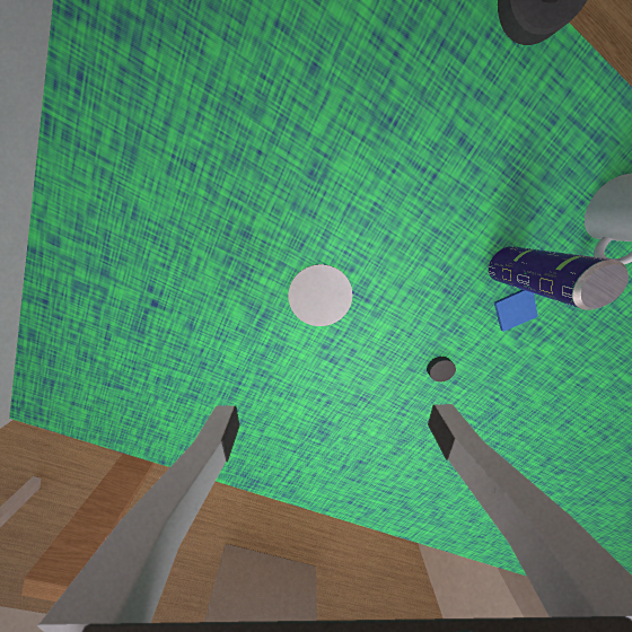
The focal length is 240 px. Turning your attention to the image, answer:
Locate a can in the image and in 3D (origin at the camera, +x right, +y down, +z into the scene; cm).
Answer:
(561, 275), at (26.5, -4.3, 25.8)

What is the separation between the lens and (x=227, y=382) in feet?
1.42

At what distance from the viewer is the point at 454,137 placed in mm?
303

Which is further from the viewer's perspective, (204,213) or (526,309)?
(526,309)

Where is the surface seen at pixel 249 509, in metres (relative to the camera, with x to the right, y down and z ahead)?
(-0.507, 1.487, 1.841)

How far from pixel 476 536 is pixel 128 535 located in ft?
3.00

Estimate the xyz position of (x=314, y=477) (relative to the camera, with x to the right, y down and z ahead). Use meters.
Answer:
(-0.004, 0.361, 0.535)

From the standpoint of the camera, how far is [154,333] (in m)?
0.39

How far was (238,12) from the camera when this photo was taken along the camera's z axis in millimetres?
256

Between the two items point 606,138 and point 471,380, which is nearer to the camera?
point 606,138

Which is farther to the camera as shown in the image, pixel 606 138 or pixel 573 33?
pixel 606 138

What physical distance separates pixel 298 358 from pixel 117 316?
0.29 metres

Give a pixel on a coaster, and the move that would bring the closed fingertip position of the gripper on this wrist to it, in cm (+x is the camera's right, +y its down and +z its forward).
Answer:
[319,295], offset (-0.3, -8.1, 25.6)

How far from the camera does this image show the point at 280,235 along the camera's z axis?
0.34 m

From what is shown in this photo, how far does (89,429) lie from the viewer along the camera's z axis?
1.523ft

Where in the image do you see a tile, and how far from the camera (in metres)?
(516, 309), 0.389 metres

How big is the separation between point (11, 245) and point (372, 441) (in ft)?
2.15

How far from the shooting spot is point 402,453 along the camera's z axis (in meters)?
0.51

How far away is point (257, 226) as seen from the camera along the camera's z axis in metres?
0.34

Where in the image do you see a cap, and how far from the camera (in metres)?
(440, 369), 0.419 metres

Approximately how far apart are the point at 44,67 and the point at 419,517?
3.341 ft
